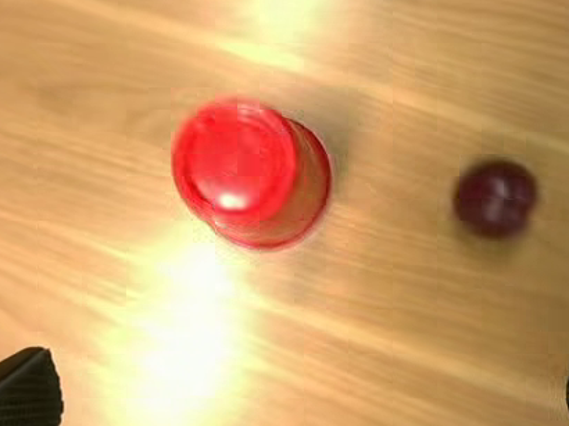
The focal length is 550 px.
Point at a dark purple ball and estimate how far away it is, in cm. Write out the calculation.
Pixel: (497, 200)
Endpoints: (480, 236), (508, 160)
Size in the image = √((508 - 480)² + (236 - 160)²) = 81 px
Actual size ≈ 5.0 cm
Depth = focal length × actual size / size in the image = 550 × 5.0 / 81 = 34.0 cm
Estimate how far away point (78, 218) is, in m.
0.379
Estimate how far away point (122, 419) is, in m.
0.369
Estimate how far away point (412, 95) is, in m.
0.373
